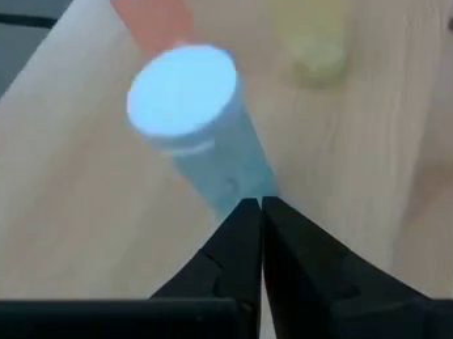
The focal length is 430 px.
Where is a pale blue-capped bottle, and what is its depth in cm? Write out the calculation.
Pixel: (186, 110)
Opposite edges: (158, 150), (246, 113)
Size in the image = √((246 - 158)² + (150 - 113)²) = 95 px
True size ≈ 2.1 cm
Distance from the camera = focal length · true size / size in the image = 430 · 2.1 / 95 = 9.5 cm
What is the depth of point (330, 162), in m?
0.142
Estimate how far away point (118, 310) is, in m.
0.035
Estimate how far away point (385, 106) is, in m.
0.147
